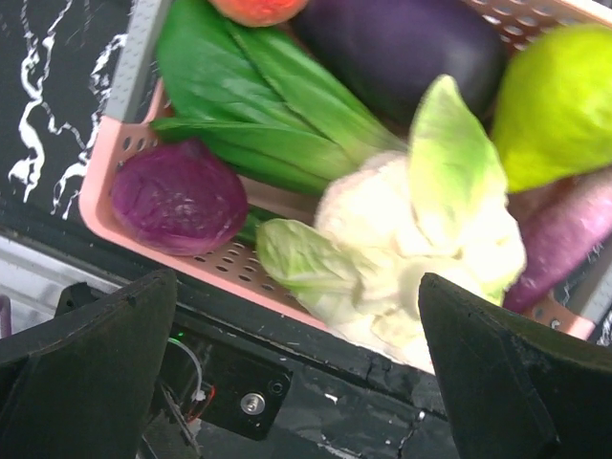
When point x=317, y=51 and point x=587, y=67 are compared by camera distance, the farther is point x=317, y=51.
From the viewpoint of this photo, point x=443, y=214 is 179 mm away.
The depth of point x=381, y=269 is 187 mm.
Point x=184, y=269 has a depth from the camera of 236 mm.
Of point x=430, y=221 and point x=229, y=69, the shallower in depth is point x=430, y=221.
